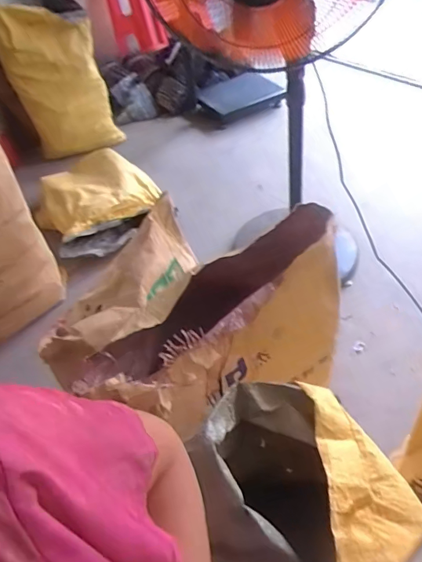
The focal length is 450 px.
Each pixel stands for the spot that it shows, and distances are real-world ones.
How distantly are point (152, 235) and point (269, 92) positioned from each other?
1568mm

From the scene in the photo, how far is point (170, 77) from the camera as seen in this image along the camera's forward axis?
2073 millimetres

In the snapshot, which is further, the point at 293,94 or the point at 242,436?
the point at 293,94

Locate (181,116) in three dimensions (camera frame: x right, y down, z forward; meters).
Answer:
(-0.143, -0.807, 2.179)

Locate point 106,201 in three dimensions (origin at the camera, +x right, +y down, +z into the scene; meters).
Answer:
(-0.363, -0.278, 1.556)

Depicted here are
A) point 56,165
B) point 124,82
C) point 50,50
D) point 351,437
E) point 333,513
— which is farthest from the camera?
point 124,82

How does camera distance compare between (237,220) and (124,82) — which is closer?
(237,220)

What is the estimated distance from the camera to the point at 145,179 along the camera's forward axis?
163.9 cm

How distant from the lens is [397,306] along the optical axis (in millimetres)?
1391

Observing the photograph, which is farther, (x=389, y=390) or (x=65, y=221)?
(x=65, y=221)

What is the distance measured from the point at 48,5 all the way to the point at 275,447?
1930mm

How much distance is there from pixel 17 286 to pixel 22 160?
0.998m

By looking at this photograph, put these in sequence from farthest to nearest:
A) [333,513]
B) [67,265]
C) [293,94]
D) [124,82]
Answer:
[124,82] > [67,265] > [293,94] > [333,513]

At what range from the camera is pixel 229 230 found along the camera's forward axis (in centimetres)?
193.4

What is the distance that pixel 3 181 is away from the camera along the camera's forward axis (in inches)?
46.14

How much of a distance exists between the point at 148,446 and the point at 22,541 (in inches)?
5.13

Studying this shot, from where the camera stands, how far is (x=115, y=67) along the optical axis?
2202 millimetres

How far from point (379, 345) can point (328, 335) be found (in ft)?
2.127

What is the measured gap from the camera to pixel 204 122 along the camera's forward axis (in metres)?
2.163

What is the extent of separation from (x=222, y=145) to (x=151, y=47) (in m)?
0.815

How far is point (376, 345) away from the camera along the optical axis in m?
1.318

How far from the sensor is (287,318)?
676mm

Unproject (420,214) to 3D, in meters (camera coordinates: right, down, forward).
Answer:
(0.822, -0.260, 1.748)
